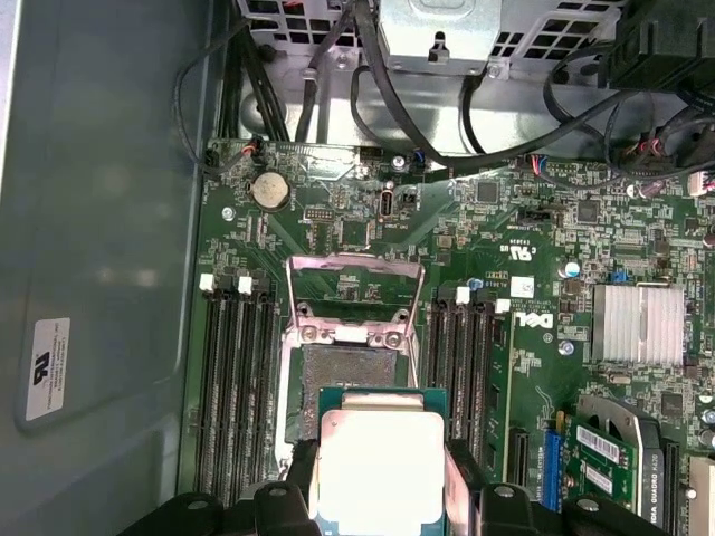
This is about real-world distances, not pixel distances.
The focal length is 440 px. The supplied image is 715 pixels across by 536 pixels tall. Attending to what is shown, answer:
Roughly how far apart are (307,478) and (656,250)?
23.5 centimetres

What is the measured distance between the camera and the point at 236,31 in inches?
9.65

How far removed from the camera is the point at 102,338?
0.168 metres

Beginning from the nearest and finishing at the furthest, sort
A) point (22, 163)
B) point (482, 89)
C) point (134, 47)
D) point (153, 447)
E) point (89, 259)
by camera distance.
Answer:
point (22, 163), point (89, 259), point (134, 47), point (153, 447), point (482, 89)

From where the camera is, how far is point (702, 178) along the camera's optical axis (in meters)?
0.248

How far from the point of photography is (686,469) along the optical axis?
0.799 ft

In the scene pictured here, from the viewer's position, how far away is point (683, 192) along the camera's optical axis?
0.254m

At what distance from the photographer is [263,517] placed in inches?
3.77

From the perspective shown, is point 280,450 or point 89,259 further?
point 280,450

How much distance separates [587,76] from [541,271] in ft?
0.429

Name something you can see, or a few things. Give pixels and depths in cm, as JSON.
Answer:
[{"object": "open dark socket", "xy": [341, 375], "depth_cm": 24.3}, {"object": "cpu", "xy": [380, 458], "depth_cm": 15.0}]

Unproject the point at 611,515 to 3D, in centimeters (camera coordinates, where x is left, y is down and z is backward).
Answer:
(-5.8, 5.5, -9.9)

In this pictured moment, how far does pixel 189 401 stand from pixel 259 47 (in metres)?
0.214

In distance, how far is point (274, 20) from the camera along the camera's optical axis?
244 millimetres

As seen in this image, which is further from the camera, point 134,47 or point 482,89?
point 482,89

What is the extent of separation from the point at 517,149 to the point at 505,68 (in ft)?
0.204

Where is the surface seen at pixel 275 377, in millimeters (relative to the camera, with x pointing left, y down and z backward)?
(45, 58, -246)

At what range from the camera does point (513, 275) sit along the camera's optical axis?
0.251 meters
